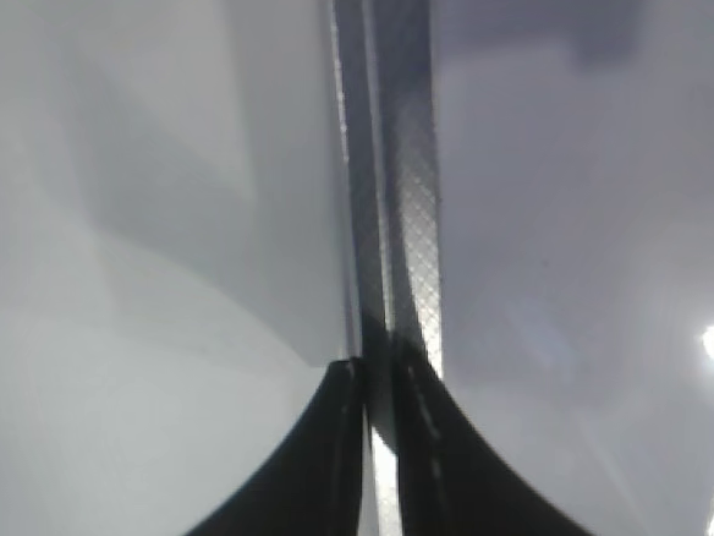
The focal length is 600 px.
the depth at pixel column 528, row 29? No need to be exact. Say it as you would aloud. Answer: nine centimetres
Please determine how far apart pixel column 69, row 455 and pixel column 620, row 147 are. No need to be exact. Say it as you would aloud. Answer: twelve centimetres
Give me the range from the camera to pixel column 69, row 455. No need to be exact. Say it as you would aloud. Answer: twelve centimetres
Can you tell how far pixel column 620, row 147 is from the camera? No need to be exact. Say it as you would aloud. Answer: ten centimetres
